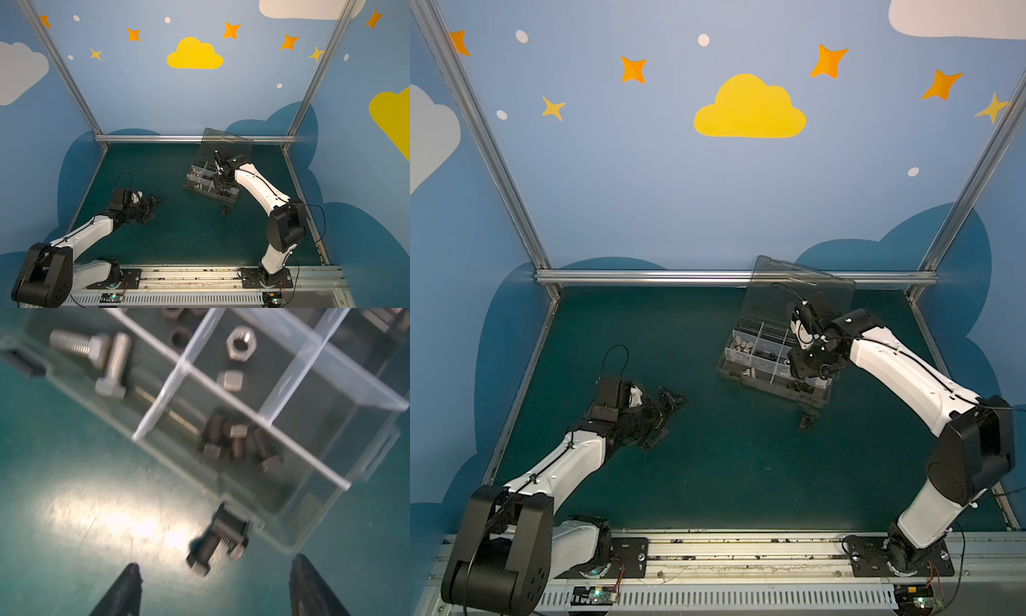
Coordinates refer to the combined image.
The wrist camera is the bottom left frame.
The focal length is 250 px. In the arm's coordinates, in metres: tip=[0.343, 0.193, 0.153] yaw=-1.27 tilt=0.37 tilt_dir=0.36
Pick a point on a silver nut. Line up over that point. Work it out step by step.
Silver nut: at (241, 343)
Spot straight below the gripper: (206, 485)
Gap right in the image ~ 0.029 m
Gap up in the image ~ 0.119 m
Image right, in the arm's axes = (cos(yaw), sin(yaw)) = (cos(-1.27), sin(-1.27)) = (0.296, -0.955)
Image up, in the arm's axes = (-sin(yaw), cos(yaw)) = (0.955, 0.296)
Move = gap right * image right + gap up * image up = 0.029 * (0.296, -0.955) + 0.119 * (0.955, 0.296) = (0.122, 0.008) m
Goal = tip + move = (0.343, 0.193) + (0.122, 0.008) = (0.465, 0.201) m
Length of the move = sqrt(0.122**2 + 0.008**2) = 0.122 m
Lined up before moving (within 0.02 m)? 0.122 >= 0.02, so no
